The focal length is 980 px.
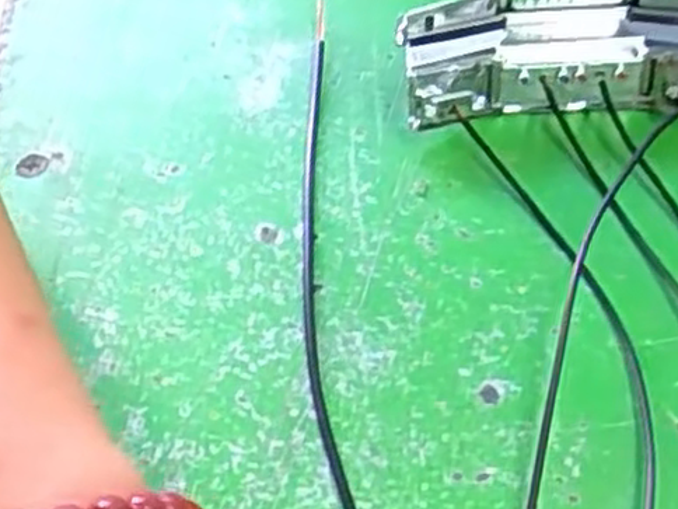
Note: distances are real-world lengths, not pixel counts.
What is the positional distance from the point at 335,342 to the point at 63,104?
128 mm

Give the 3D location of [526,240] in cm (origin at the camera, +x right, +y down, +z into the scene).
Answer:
(5.1, -0.4, 26.4)

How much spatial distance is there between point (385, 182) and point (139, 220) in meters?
0.07

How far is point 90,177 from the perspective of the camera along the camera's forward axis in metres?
0.29

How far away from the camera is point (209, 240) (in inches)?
10.67

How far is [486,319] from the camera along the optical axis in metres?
0.25

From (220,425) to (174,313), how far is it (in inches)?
1.48

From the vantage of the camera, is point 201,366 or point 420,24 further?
point 420,24

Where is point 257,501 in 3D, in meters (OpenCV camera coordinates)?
(-0.019, 0.056, 0.222)

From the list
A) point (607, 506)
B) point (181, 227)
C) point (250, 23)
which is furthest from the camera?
point (250, 23)

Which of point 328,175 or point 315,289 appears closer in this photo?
point 315,289

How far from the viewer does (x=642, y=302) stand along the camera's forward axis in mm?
247

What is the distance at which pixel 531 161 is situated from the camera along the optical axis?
280 mm

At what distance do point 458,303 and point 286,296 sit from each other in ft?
0.15

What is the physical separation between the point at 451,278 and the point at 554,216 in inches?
1.41

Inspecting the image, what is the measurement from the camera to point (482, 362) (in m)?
0.24

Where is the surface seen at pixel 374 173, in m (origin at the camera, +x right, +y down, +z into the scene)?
(0.010, -0.023, 0.284)

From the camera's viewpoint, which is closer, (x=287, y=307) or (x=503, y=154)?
(x=287, y=307)

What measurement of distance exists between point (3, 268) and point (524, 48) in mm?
165

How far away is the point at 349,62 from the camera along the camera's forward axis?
12.25 inches

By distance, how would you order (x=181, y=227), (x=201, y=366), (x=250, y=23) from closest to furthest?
(x=201, y=366)
(x=181, y=227)
(x=250, y=23)

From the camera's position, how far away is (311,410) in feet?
0.77

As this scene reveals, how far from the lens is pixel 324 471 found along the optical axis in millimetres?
225
